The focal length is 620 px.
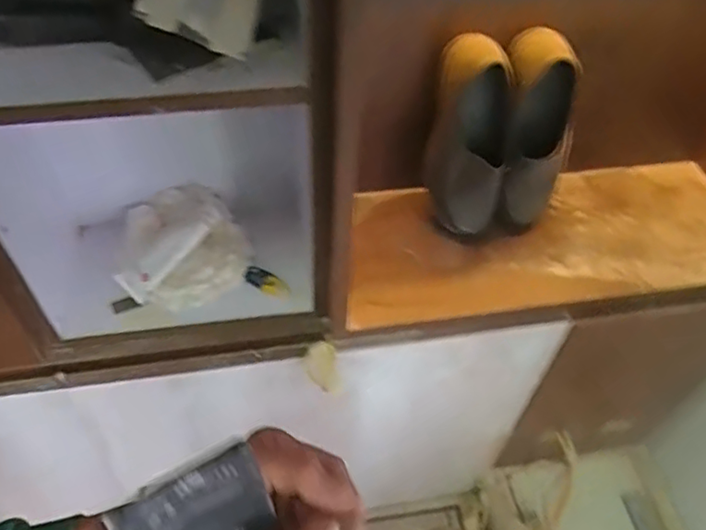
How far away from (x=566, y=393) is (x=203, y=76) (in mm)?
778

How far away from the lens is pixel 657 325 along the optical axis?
90.2 centimetres

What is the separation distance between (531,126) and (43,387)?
71.1cm

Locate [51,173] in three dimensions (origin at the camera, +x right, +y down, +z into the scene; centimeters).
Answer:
(-39.0, -11.9, 80.3)

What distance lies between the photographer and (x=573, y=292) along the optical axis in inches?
34.75

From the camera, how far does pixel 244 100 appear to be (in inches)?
22.75

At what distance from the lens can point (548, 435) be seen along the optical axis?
48.12 inches

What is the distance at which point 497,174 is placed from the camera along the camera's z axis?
84.4cm

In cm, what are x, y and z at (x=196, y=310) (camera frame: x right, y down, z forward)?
(-21.2, 6.2, 83.7)

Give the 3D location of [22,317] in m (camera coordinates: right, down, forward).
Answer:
(-0.394, 0.062, 0.740)

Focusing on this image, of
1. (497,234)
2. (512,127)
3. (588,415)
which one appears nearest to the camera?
(512,127)

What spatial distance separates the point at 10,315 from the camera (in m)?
0.731

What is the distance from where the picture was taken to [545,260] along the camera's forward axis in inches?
36.13

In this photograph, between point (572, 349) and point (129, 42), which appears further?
point (572, 349)

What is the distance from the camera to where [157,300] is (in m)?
0.835

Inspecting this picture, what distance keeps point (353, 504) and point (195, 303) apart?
55.4 centimetres

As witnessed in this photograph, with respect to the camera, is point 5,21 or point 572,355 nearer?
point 5,21

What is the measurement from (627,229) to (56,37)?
0.821 meters

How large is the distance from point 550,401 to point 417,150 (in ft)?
1.595

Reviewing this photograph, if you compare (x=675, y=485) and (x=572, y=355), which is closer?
(x=572, y=355)

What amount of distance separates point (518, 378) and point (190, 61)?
0.688 m

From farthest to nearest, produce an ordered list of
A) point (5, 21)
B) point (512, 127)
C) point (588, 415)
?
point (588, 415) > point (512, 127) > point (5, 21)

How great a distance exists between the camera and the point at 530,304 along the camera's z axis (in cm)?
87.2
